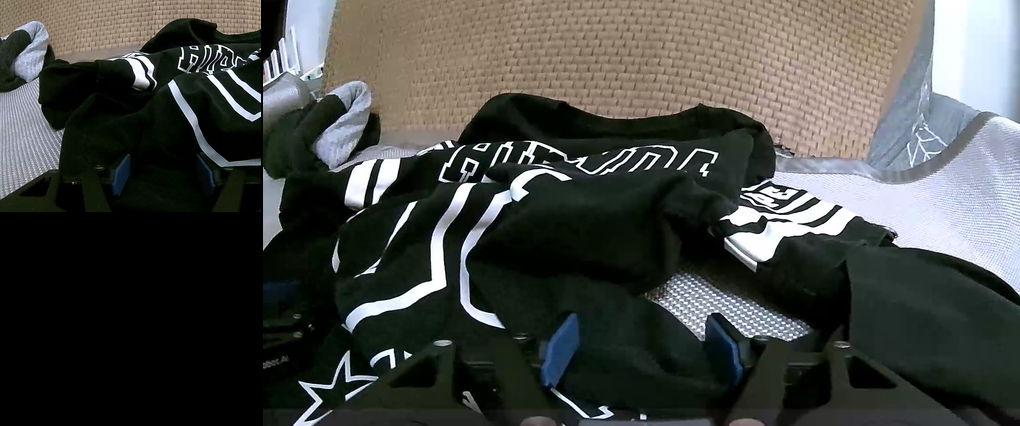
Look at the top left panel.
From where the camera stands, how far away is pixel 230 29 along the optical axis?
1.300 ft

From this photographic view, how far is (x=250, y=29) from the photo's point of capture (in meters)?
0.384

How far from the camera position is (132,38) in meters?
0.441

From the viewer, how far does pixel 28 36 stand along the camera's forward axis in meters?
0.393

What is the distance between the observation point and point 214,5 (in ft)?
1.263

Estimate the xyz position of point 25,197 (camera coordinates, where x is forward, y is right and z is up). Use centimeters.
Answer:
(6.8, -4.4, -3.5)

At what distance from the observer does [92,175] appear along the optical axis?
9.1 centimetres

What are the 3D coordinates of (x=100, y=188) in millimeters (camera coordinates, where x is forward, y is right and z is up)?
(79, -14, -34)

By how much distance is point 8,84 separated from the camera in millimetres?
357

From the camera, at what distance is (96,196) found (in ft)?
0.239

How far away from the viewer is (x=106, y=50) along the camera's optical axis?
0.445 meters
